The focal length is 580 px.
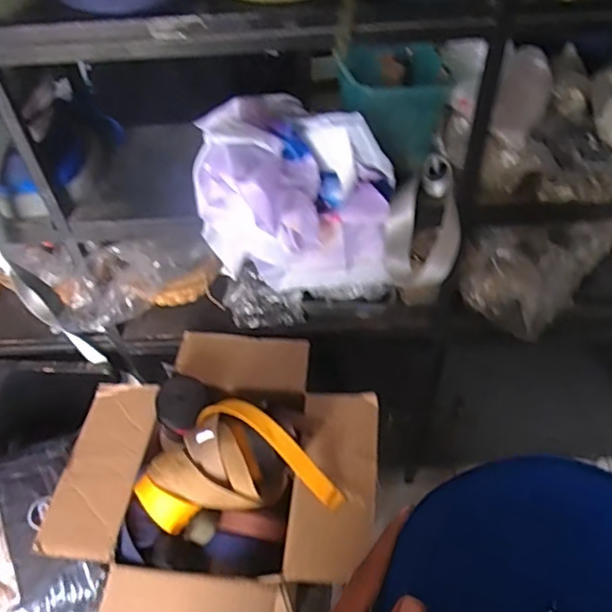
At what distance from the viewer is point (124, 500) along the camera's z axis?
0.792m

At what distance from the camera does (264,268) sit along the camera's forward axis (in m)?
0.860

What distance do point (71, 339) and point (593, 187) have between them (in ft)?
2.801

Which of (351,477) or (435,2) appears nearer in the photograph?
(435,2)

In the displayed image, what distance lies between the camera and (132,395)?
0.913m

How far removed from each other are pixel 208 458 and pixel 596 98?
2.249 feet

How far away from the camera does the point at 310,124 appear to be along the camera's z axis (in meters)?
0.752

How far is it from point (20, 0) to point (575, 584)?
0.734 meters

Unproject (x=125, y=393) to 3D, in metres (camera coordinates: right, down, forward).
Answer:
(-0.285, 0.138, 0.916)

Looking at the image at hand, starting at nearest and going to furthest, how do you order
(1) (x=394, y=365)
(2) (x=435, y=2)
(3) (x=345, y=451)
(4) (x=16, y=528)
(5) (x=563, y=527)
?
1. (5) (x=563, y=527)
2. (2) (x=435, y=2)
3. (3) (x=345, y=451)
4. (4) (x=16, y=528)
5. (1) (x=394, y=365)

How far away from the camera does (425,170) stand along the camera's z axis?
810 mm

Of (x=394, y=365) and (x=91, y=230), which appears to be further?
(x=394, y=365)

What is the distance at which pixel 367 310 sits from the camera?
3.253 ft

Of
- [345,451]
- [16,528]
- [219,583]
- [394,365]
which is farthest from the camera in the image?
[394,365]

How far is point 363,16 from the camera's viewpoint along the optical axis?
0.638m

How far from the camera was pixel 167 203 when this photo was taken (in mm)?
944

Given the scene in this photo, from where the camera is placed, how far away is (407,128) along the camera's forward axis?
0.765m

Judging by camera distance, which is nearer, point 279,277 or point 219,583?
point 219,583

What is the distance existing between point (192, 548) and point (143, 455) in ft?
0.520

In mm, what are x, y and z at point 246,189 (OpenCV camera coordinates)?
(-71, -139, 696)

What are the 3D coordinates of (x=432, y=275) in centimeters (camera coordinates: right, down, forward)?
(17.2, -4.2, 79.4)

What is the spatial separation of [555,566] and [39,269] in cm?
93.7

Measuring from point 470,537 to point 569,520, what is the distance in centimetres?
5.4
